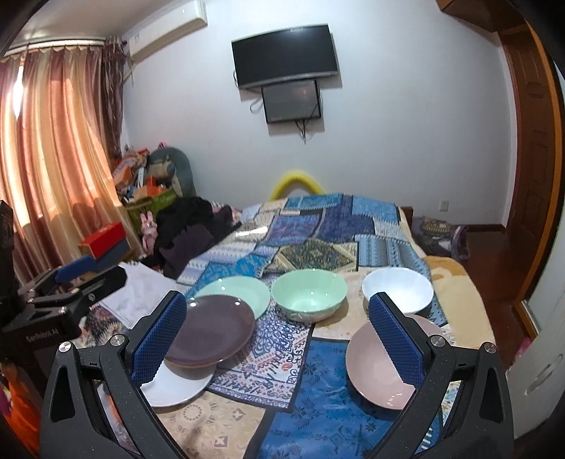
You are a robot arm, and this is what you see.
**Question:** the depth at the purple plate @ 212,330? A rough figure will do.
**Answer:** That's 37 centimetres.

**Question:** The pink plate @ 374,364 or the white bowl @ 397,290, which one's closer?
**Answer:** I'd say the pink plate.

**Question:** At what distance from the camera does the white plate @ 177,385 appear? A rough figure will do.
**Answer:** I'd estimate 26 centimetres.

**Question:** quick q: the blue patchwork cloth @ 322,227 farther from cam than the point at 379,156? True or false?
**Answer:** false

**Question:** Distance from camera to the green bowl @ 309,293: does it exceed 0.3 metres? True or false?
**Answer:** true

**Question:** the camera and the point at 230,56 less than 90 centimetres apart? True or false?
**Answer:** false

